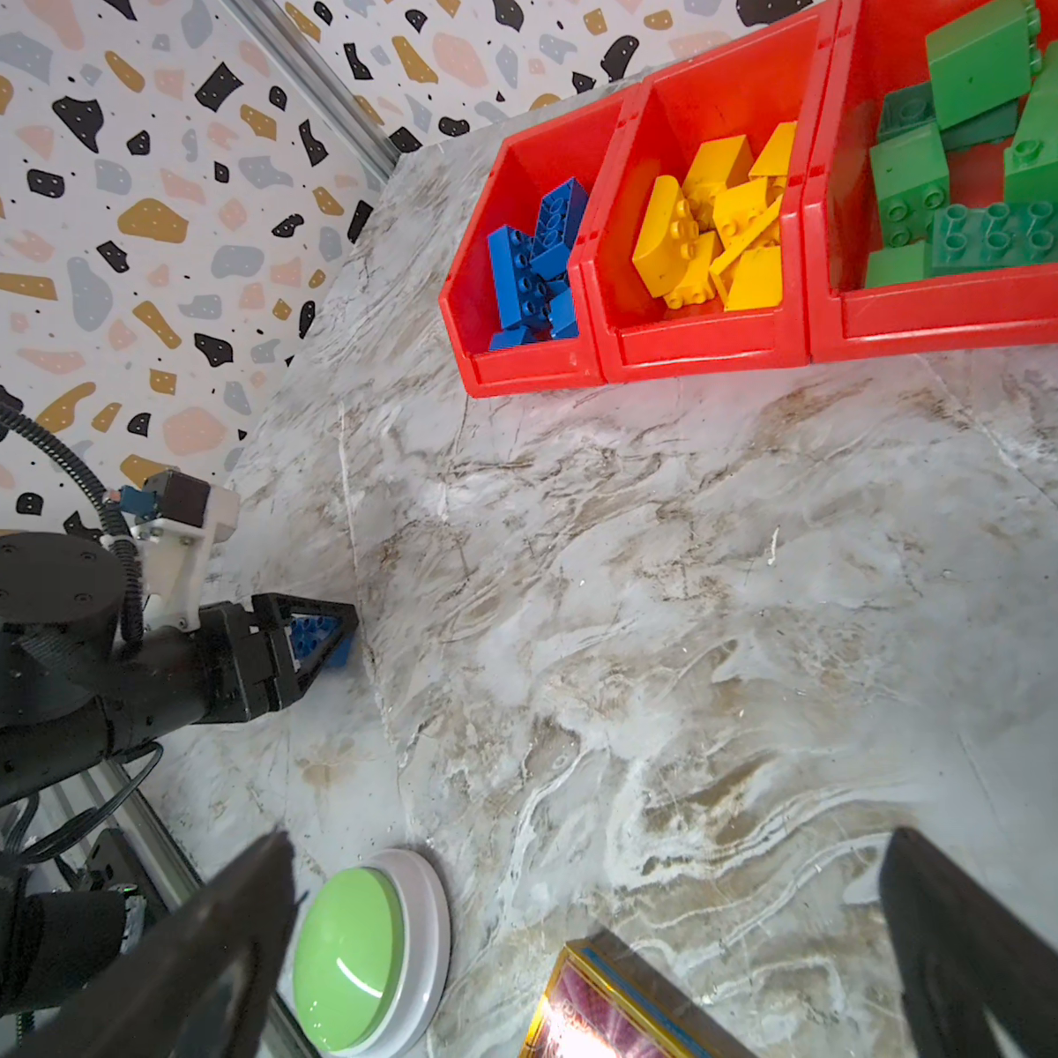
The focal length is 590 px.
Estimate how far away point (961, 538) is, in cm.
24.9
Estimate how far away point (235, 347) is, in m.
0.71
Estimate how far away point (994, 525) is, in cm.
24.4
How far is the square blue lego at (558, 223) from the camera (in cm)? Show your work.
Physical span ≈ 7.6 cm
Edges: (542, 277), (571, 180)
Span in the image = √((571 − 542)² + (277 − 180)²) = 101 px
Distance = focal length × physical span / span in the image = 590 × 7.6 / 101 = 44.4 cm
